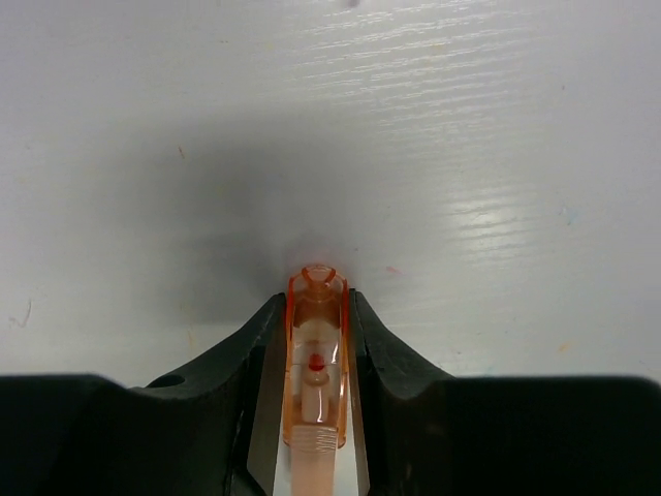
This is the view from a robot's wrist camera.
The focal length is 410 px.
(1) Taking the point at 626,273 as the reference, how far behind it is the point at 290,459 in depth? I need it in cm. A rough figure will do. Return JSON.
Solution: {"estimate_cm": 3}
(2) Judging by depth only, is the point at 609,214 nearer to the viewer than the point at 137,82? Return JSON.
Solution: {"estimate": false}
(3) I need the depth offset of the point at 3,281 relative to the point at 215,60, please. I need it in cm. A rough figure will do. Return JSON.
Solution: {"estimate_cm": 3}
(4) How far off is the point at 605,70 from whoever took this picture? I need it in cm. A rough figure will do. Return JSON.
Solution: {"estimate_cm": 12}
(5) Based on this photo, what's the distance between the point at 137,82 and the point at 3,281? I need it in cm. A rough figure will do. Return JSON.
Solution: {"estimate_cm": 9}
